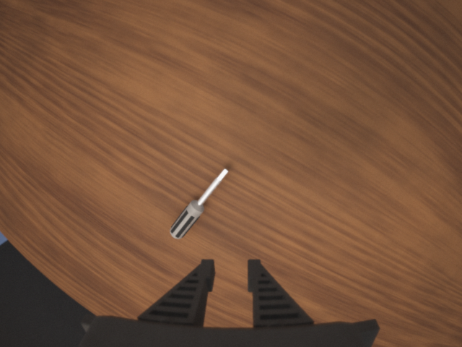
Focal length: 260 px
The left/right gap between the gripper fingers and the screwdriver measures 0.033 metres to the left.
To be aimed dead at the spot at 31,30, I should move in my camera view up.
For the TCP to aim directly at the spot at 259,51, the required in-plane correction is 0.016 metres to the right and 0.109 metres up.
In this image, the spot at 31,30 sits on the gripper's left.
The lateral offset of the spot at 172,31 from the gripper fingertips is 0.049 metres to the left.
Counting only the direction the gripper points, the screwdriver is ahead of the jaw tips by 0.078 metres.
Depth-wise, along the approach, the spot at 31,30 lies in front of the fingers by 0.117 metres.
